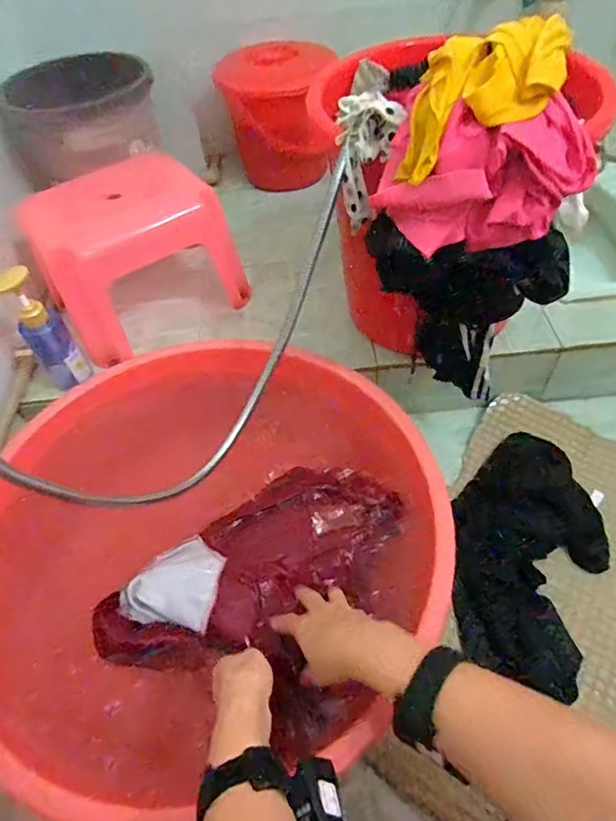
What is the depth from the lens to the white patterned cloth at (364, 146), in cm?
54.9
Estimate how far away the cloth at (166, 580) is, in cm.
58.7
